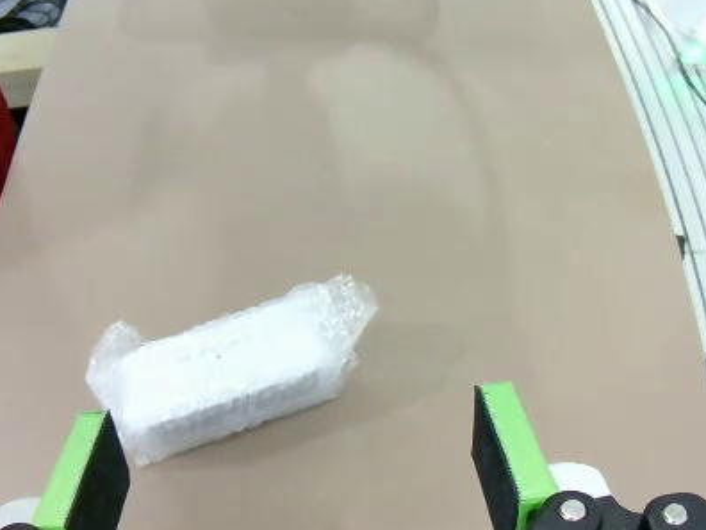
Camera distance of the wrapped clock @ [230, 368]? [cm]
Answer:
37.9 cm.
Does the point at [669, 397] sit beyond the 20 cm mark from the camera?
Answer:
Yes.
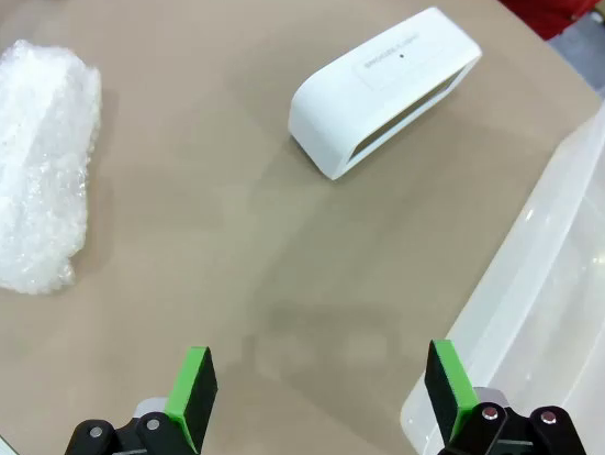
Camera distance of the point at [405, 84]? [cm]
Answer:
22.0 cm.
Does the point at [215, 88] sit beyond the 70 cm mark from the camera?
Answer:
No.
